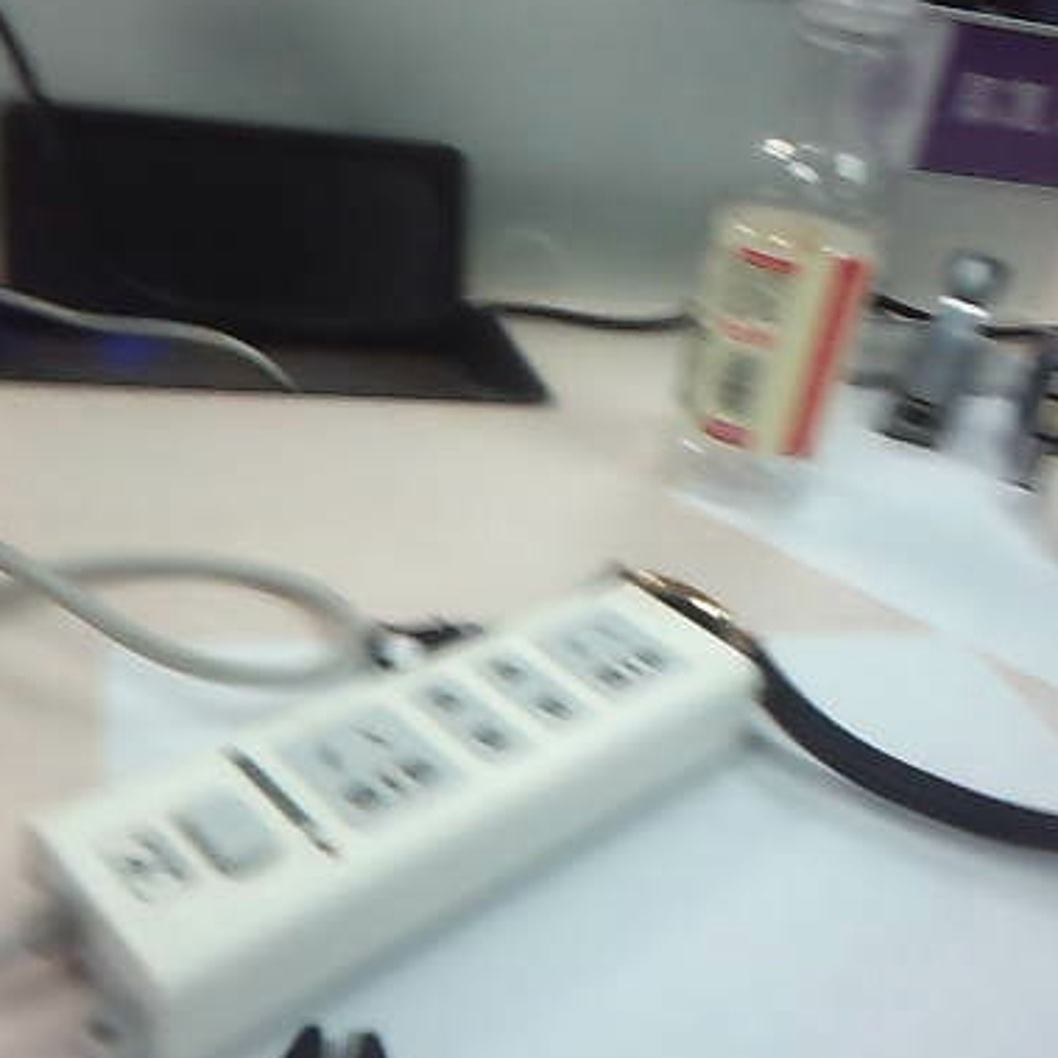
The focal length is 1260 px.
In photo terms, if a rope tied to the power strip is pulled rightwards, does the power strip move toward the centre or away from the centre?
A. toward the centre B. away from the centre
A.
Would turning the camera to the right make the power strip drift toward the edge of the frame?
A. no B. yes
B.
